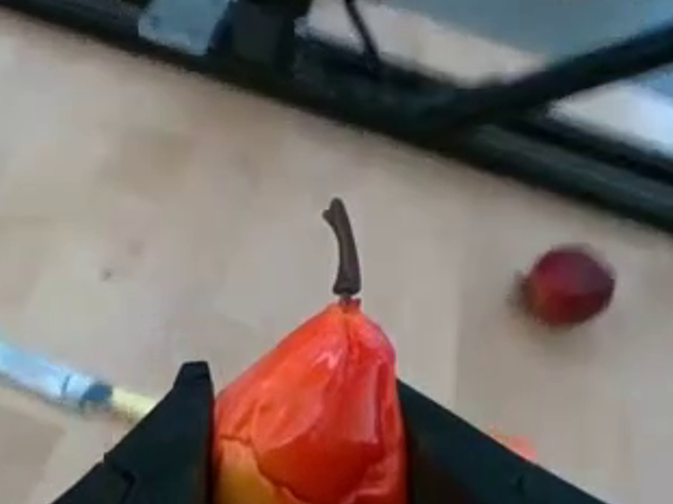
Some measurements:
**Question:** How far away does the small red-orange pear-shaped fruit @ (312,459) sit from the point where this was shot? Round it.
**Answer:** Roughly 8 centimetres.

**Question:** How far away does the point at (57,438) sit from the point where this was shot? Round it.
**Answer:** Roughly 30 centimetres.

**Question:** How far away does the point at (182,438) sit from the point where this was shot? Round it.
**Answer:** Roughly 8 centimetres.

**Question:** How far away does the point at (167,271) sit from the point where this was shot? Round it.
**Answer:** Roughly 38 centimetres.

